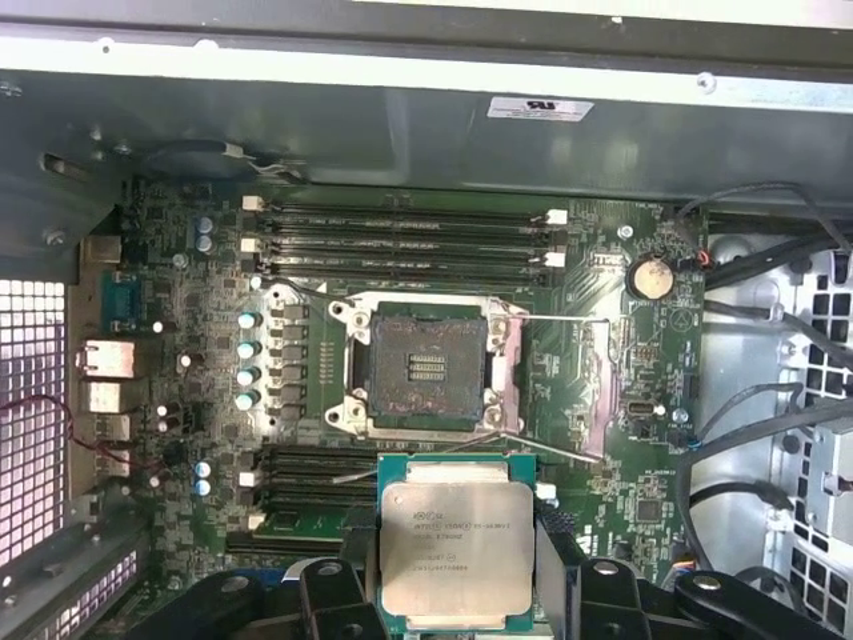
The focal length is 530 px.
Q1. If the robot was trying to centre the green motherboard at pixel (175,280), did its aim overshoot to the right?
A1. Yes.

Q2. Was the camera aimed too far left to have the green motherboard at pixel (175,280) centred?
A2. No.

